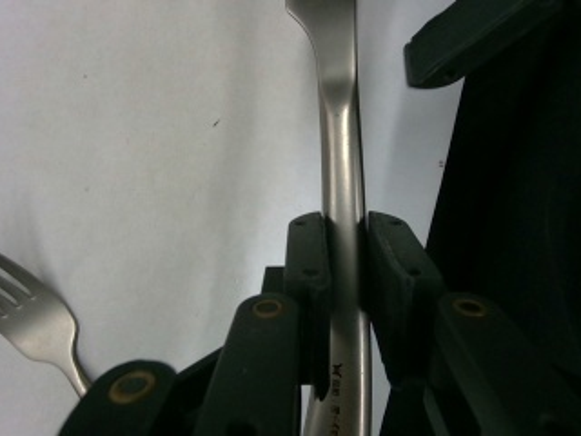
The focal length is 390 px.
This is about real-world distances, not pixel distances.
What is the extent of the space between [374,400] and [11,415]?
0.475 feet

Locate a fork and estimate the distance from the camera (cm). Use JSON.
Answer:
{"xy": [13, 307], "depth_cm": 15.5}

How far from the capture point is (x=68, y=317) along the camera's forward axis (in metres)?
0.157

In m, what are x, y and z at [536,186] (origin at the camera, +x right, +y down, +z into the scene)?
(0.127, -0.016, 0.195)

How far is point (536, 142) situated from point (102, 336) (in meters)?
0.225

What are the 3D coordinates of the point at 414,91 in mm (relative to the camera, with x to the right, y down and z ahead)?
(56, -57, 174)

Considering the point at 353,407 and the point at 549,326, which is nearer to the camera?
the point at 353,407

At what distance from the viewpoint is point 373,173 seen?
0.563ft

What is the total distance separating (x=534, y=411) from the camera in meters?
0.043

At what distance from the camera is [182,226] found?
0.532 feet

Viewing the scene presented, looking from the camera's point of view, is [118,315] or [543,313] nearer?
[118,315]

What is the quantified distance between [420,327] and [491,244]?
15.1 centimetres

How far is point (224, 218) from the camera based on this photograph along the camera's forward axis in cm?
16.4

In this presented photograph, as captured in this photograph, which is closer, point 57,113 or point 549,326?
point 57,113

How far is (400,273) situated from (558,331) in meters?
0.168

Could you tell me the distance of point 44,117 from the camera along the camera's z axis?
0.515ft

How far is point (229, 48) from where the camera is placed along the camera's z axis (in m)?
0.165

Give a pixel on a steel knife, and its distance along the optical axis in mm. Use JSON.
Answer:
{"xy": [344, 155], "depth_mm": 90}

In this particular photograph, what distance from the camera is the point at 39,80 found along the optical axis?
0.157m
